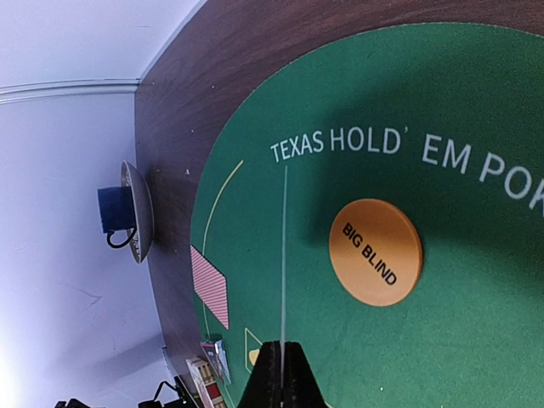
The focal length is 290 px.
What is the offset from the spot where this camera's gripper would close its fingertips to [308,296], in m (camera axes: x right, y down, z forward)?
(0.018, 0.001, 0.071)

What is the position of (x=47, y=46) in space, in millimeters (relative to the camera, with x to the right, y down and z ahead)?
(-361, -246, 307)

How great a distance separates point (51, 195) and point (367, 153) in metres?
0.690

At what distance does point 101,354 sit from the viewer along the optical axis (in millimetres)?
627

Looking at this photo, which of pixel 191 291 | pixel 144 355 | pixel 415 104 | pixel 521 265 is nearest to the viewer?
pixel 521 265

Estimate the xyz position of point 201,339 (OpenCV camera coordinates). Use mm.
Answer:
(-104, 192, 364)

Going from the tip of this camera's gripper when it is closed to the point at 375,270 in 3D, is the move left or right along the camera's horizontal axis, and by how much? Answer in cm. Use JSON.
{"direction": "right", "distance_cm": 4.2}

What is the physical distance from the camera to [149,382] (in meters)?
0.718

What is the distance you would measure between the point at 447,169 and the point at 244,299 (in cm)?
18.9

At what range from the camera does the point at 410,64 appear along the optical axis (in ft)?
0.311

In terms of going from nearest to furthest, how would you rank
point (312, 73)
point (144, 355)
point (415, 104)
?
point (415, 104) < point (312, 73) < point (144, 355)

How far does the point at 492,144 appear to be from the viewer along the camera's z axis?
76mm

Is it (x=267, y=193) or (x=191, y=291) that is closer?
(x=267, y=193)

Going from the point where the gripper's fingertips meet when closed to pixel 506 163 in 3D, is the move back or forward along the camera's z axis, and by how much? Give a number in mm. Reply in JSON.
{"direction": "back", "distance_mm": 20}

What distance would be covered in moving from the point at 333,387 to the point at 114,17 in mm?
459

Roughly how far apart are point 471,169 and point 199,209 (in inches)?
9.74

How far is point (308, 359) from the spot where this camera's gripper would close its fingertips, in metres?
0.094

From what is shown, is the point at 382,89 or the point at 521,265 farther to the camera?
the point at 382,89

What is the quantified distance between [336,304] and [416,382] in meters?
0.060

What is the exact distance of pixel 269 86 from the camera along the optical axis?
6.59 inches

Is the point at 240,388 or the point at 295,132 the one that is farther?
the point at 240,388

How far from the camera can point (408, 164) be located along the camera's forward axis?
104 mm

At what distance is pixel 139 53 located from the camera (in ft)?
1.413

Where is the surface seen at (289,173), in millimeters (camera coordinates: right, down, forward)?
(8, -16, 164)

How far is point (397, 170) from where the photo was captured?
0.355ft

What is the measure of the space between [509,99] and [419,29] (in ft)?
0.144

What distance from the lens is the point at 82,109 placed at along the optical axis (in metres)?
0.541
